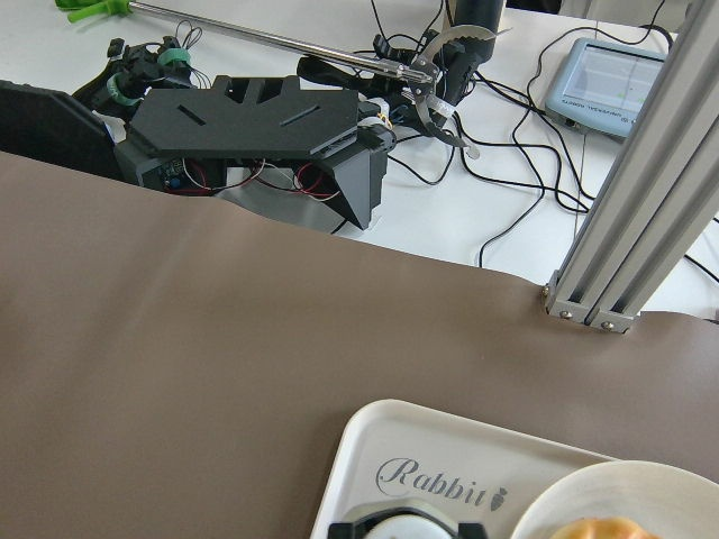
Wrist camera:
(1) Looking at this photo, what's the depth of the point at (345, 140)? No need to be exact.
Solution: 55 cm
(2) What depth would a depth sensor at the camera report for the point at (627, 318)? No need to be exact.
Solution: 41 cm
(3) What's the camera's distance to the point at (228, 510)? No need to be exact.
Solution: 35 cm
